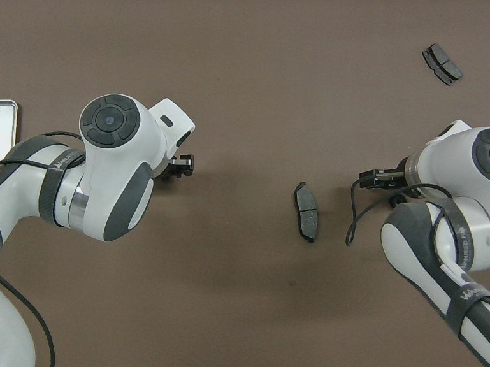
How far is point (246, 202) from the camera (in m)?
0.871
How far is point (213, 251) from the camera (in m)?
0.856
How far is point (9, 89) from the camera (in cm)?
89.3
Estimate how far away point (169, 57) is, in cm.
90.8
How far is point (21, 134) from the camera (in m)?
0.881
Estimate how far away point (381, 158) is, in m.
0.887
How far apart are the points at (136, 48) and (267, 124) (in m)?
0.316
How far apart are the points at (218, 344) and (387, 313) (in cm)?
33.2
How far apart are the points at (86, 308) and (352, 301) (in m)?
0.515
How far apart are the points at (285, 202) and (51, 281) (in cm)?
48.2
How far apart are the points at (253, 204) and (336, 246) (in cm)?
18.1
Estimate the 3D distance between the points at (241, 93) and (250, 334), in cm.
47.5
